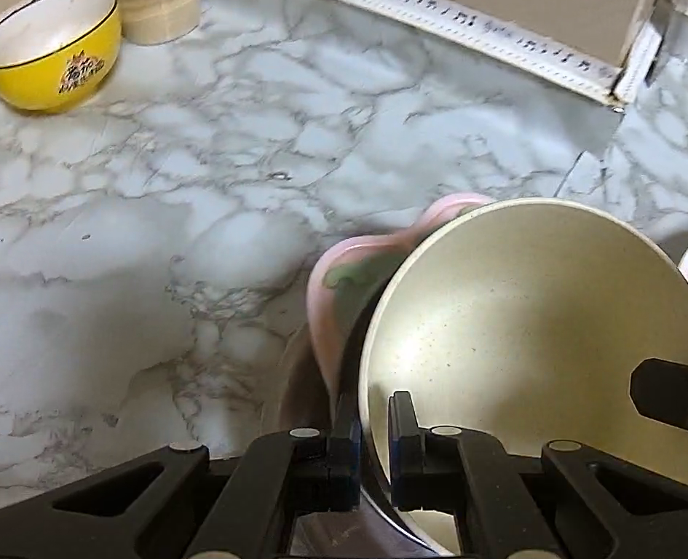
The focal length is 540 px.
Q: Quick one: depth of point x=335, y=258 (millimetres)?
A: 207
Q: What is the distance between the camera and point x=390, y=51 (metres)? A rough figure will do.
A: 0.41
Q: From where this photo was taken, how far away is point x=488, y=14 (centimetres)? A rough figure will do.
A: 35
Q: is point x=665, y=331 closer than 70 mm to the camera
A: no
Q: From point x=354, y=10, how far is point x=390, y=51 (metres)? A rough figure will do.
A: 0.05
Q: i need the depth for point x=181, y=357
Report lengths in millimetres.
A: 282
